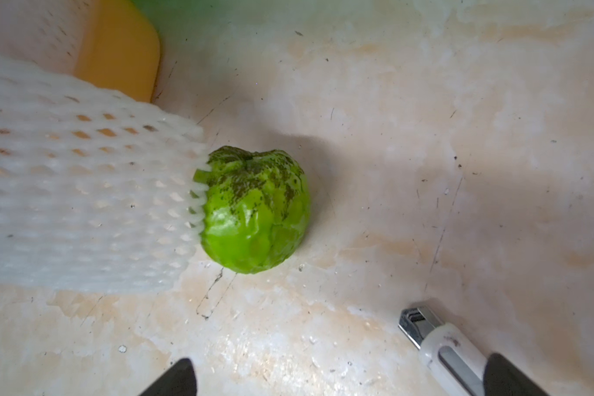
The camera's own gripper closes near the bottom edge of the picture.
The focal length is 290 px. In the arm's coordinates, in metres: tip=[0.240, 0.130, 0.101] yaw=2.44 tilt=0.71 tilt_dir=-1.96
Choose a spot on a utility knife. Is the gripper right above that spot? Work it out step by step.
Utility knife: pixel (446, 348)
Going straight down, the gripper lands at: (373, 330)
Gap right in the image ~ 0.042 m
Gap up in the image ~ -0.005 m
Image right, in the arm's axes = (cos(yaw), sin(yaw)) = (cos(2.44), sin(2.44)) = (-0.764, 0.645)
Image up, in the arm's axes = (-sin(yaw), cos(yaw)) = (-0.645, -0.764)
Move = gap right * image right + gap up * image up = 0.042 * (-0.764, 0.645) + (-0.005) * (-0.645, -0.764) = (-0.029, 0.031) m
Goal = tip + move = (0.240, 0.130) + (-0.029, 0.031) = (0.211, 0.161) m
Length of the move = sqrt((-0.029)**2 + 0.031**2) = 0.042 m
Lined up (within 0.02 m)? 0.042 >= 0.02, so no
